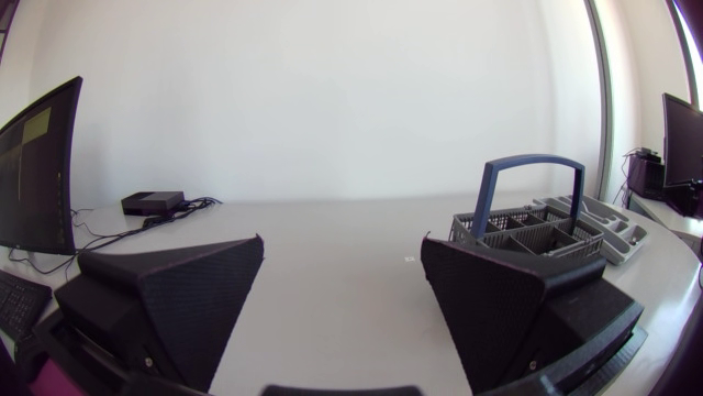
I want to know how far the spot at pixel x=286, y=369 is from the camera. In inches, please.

8 inches

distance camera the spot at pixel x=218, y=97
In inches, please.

29 inches

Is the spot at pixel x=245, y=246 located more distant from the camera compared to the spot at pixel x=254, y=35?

No

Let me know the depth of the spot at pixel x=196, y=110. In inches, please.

29 inches

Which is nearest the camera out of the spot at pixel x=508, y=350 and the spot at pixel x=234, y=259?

The spot at pixel x=508, y=350

